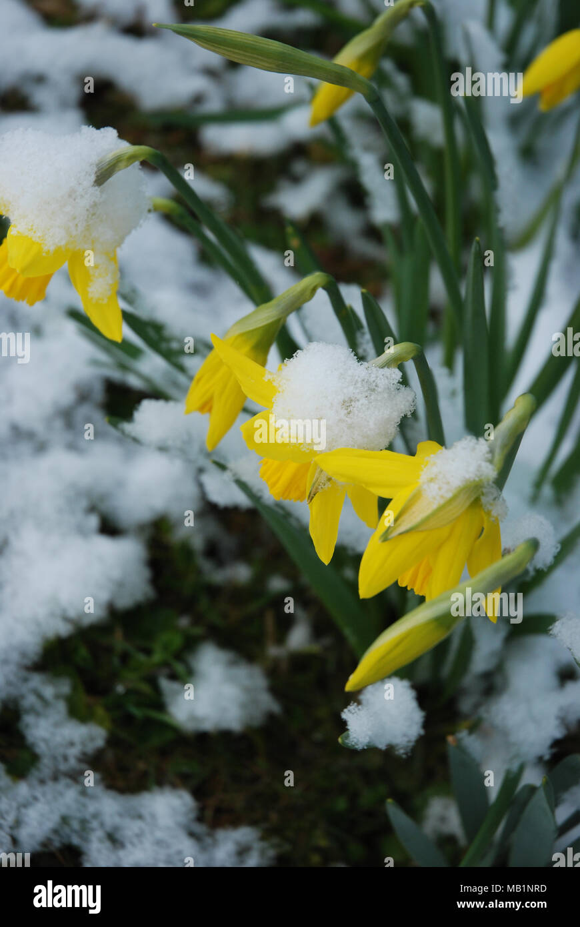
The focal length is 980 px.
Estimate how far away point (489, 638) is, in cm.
46.0
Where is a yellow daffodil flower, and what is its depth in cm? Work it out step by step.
Pixel: (294, 458)
Edges: (212, 335), (337, 536)
Span in the image = √((337 - 212)² + (536 - 335)²) = 237 px
Real span ≈ 7.8 cm
Depth = focal length × real span / span in the image = 980 × 7.8 / 237 = 32.3 cm
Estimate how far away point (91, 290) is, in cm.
34.7
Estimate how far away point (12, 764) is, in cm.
44.3
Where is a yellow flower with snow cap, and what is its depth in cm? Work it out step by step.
Pixel: (316, 425)
Edges: (305, 349), (329, 560)
Span in the image = √((329 - 305)² + (560 - 349)²) = 212 px
Real span ≈ 6.9 cm
Depth = focal length × real span / span in the image = 980 × 6.9 / 212 = 31.9 cm
